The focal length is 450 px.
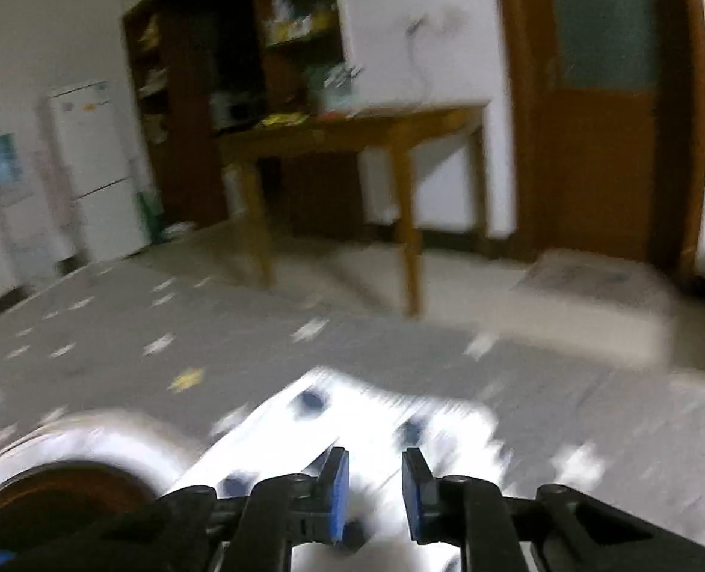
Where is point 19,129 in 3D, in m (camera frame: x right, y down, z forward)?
(-2.607, -1.348, 2.643)

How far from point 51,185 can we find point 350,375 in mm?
3623

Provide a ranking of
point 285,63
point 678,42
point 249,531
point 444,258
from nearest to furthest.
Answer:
point 249,531 → point 678,42 → point 444,258 → point 285,63

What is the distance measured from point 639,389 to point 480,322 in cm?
141.4

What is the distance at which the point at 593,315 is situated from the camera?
1.552 meters

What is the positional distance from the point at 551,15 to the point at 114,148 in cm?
301.6

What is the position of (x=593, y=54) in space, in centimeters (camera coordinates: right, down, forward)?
(105.7, -110.1, 161.9)

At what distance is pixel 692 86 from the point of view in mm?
1247

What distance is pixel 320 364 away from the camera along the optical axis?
0.997 feet

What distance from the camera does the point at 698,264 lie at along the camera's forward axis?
4.754 feet

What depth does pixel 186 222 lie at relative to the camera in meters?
3.633

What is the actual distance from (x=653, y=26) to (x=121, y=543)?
2245 mm

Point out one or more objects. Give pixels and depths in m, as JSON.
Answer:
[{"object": "dotted garment", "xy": [350, 409], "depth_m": 0.223}, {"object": "fridge", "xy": [91, 169], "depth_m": 2.838}]

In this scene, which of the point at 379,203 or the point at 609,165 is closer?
the point at 609,165

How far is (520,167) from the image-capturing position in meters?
1.846

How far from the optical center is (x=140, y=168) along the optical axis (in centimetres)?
356.5

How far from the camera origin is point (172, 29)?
297.6cm

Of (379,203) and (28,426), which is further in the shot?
(379,203)
